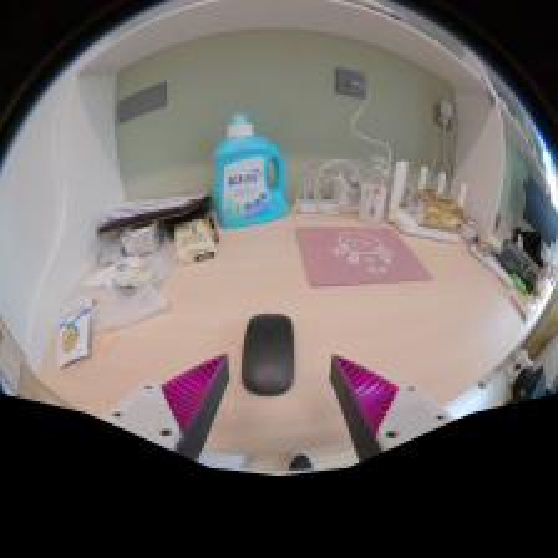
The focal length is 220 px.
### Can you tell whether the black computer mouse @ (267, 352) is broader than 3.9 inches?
no

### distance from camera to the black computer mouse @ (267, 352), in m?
0.22 meters

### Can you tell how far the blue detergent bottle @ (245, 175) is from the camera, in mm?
441 millimeters

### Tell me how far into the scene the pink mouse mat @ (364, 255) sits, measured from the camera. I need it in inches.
16 inches

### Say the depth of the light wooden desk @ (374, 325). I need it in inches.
11 inches

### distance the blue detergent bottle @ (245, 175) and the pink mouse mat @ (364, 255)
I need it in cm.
31 centimeters

